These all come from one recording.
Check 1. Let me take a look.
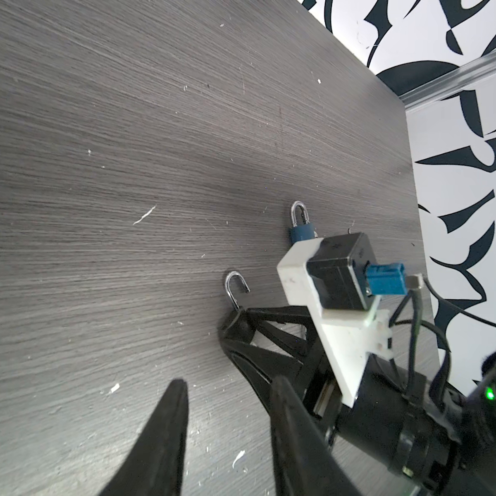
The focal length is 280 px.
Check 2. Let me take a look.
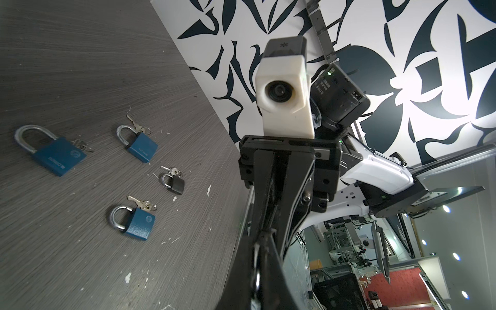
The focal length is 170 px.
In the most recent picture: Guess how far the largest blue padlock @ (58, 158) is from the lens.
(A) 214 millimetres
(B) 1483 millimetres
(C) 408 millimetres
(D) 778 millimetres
(A)
